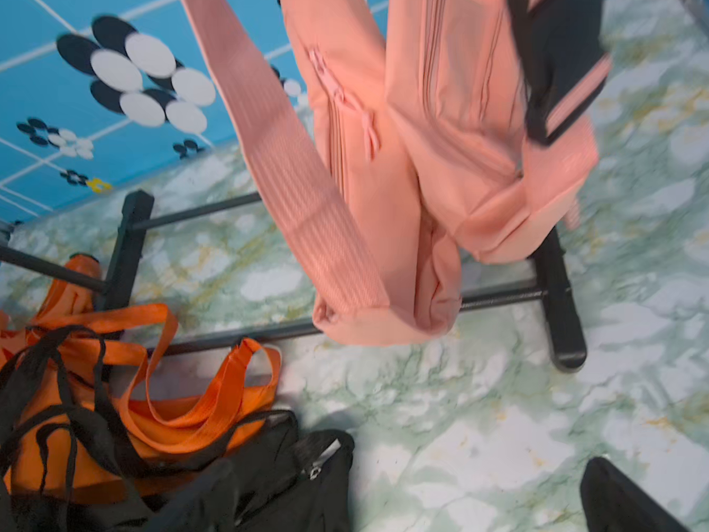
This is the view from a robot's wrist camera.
Measured from the camera, the surface at [426, 120] is 26.8cm away.
The distance from the surface at [648, 182] to the surface at [436, 145] is 25.1cm.
Going straight from the surface at [347, 329] to the surface at [426, 120] covers 15.8cm.
The surface at [535, 158] is at a depth of 15.5cm.
A straight line from the surface at [668, 256] to the surface at [25, 507] would be 65.8cm long.
The distance from the camera to the surface at [648, 182] is 33.2cm.
